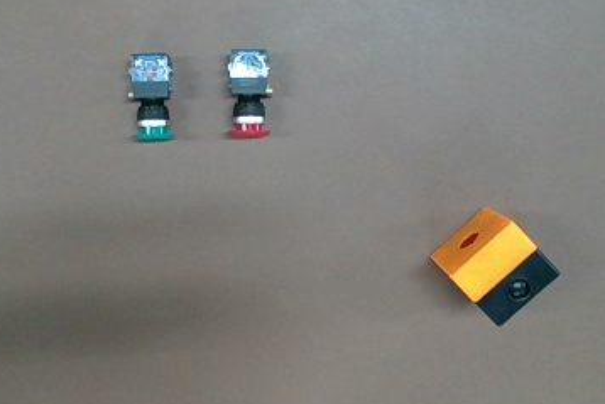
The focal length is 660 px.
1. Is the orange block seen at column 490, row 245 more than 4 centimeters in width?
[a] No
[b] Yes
b
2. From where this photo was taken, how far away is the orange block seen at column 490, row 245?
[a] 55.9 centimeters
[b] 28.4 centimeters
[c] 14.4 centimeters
a
